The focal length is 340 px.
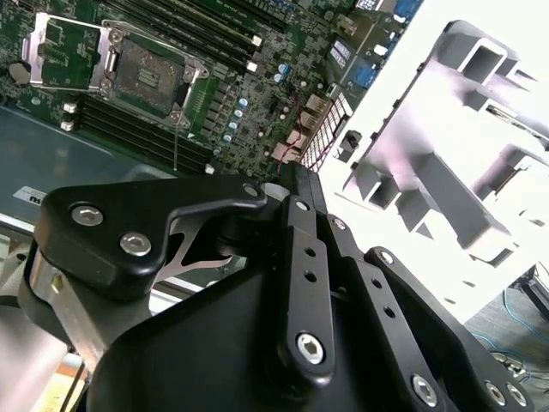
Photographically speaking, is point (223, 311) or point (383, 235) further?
point (383, 235)

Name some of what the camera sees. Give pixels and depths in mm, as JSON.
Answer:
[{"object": "socket", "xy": [141, 72], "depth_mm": 321}]

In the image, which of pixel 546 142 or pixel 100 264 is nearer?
pixel 100 264

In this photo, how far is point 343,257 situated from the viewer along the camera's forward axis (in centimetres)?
10.5

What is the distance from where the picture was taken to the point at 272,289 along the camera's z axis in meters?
0.083

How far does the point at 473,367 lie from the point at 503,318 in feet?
6.644

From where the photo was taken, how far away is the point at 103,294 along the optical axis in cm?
7.0

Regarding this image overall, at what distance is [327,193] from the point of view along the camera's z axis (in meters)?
0.410

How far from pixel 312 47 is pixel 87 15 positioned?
203 millimetres

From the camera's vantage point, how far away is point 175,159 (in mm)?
365

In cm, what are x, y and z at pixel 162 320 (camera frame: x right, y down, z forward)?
(-2.1, 2.2, 6.3)

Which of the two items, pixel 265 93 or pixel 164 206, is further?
pixel 265 93

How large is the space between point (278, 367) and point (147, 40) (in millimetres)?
325

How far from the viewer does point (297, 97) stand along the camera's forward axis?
32.7 centimetres

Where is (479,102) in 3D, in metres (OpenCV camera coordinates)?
(0.199, -0.098, 0.324)

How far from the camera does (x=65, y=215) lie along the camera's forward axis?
0.071 meters

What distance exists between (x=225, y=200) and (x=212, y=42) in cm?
25.5

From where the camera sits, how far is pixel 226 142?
14.04 inches
